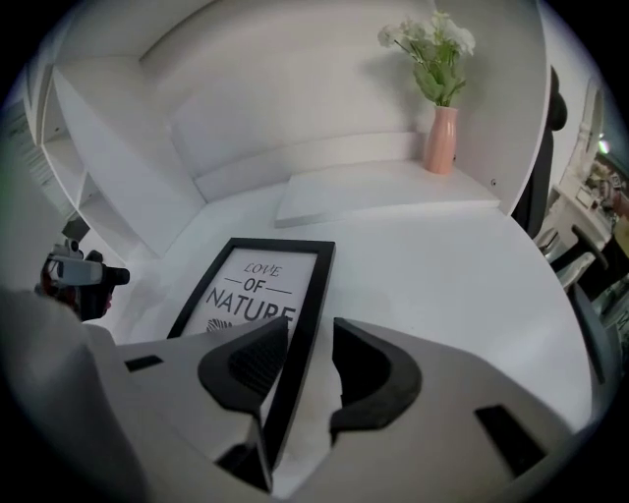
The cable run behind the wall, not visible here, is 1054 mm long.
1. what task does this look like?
Probably picking up or placing a picture frame
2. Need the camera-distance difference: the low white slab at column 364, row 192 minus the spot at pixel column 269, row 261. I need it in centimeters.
5.5 cm
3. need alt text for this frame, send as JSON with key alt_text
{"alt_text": "Wide-angle view of a gripper reaching toward a black-framed print on a white desk, with a pink vase of white flowers behind."}
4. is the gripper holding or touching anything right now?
The jaws are open at the black frame's edge, but it's not clear whether they're touching it.
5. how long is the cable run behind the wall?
1054 mm
